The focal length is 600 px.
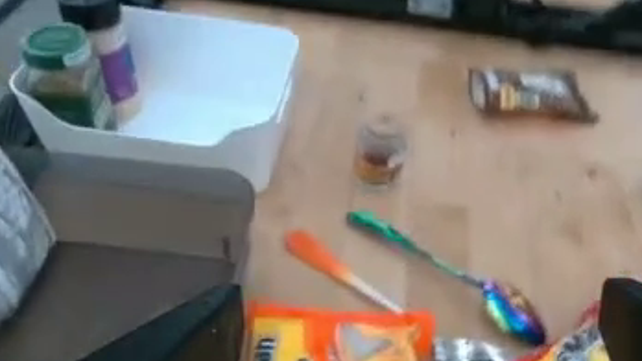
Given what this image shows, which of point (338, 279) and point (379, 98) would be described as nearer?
point (338, 279)

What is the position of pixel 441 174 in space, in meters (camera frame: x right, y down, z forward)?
(0.105, -0.005, 0.514)

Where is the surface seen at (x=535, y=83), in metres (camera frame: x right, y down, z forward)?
(0.216, -0.097, 0.588)

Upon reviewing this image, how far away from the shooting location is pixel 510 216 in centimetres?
48.0

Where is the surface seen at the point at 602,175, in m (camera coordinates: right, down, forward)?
(0.253, -0.004, 0.521)

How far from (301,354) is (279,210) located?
148mm

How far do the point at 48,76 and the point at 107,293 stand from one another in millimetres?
157

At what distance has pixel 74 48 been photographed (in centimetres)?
43.0

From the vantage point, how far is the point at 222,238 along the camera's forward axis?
446mm

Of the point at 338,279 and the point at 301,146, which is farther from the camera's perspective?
the point at 301,146

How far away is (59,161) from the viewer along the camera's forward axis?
0.479 meters

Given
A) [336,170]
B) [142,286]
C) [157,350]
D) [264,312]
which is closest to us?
[157,350]

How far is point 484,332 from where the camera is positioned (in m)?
0.399

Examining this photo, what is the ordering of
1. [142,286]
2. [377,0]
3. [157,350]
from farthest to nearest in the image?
[377,0] → [142,286] → [157,350]

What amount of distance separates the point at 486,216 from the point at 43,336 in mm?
330

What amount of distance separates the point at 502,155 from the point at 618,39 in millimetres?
264

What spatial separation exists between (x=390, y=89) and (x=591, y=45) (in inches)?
10.32

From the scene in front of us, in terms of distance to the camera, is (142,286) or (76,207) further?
(76,207)

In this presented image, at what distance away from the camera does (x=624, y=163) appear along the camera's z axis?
0.535 m

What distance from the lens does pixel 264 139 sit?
443 millimetres

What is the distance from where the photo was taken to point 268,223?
18.24 inches

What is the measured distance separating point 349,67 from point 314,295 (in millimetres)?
289

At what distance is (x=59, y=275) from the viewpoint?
0.417 metres
